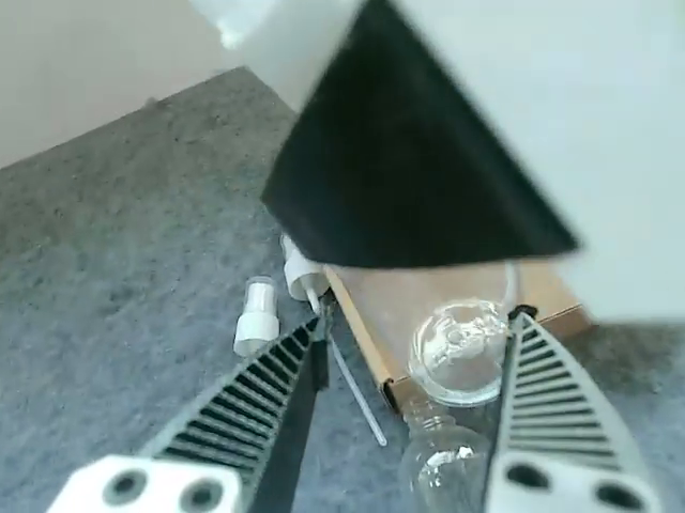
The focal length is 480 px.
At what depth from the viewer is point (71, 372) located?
0.910 ft

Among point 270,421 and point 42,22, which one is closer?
point 270,421

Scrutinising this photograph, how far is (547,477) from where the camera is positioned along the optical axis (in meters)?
0.08

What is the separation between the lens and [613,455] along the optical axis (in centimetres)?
7.9

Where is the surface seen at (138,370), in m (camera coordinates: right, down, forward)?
(-0.112, 0.063, 0.267)

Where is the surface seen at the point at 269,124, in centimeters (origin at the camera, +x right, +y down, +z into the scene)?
(-5.6, -10.1, 37.1)

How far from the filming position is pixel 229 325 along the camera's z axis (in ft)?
0.89

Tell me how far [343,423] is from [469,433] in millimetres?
57

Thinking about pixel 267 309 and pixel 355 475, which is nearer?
pixel 355 475

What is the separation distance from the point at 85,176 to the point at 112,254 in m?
0.10

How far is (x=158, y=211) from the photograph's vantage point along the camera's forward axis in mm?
342

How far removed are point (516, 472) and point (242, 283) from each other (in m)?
0.23

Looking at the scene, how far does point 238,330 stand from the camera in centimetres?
24.8

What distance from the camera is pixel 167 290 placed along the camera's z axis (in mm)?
297

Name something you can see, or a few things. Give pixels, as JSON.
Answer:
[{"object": "topless clear bottle", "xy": [461, 343]}]

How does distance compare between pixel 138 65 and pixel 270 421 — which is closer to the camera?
pixel 270 421

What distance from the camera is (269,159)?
347 millimetres

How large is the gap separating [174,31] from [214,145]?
0.10 meters
